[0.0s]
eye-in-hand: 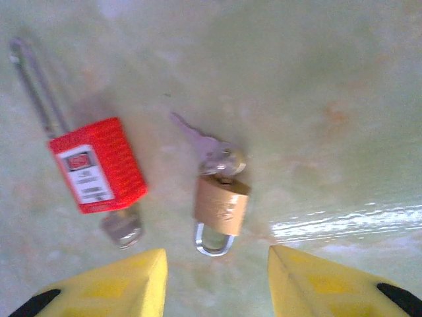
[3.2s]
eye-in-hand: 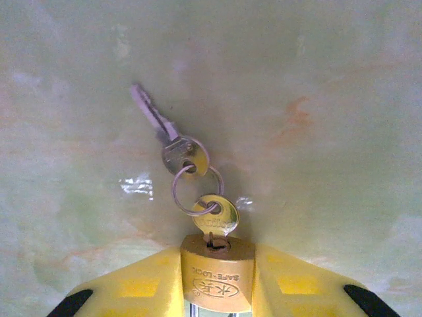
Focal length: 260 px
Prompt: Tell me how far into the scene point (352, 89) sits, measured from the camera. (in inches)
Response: about 2.6 inches

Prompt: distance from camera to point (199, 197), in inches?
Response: about 3.4 inches

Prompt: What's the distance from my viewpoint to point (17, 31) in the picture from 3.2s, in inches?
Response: about 2.7 inches

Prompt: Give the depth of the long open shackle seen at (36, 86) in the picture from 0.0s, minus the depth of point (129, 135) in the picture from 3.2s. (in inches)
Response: 3.0 inches

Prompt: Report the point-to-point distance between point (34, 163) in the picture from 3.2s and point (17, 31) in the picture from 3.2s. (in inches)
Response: about 1.6 inches

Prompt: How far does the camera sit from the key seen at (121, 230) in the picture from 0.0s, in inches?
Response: about 5.8 inches

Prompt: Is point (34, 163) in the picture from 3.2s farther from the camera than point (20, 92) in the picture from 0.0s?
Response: nope

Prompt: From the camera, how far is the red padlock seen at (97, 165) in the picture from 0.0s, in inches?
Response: about 5.0 inches

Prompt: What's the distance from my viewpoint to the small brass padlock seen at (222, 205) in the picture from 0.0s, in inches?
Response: about 4.6 inches

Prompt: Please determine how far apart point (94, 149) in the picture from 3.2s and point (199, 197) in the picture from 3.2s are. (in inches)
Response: about 1.5 inches

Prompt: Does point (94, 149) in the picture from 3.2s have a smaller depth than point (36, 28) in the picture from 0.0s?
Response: yep

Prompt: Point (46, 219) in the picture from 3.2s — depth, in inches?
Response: about 3.8 inches

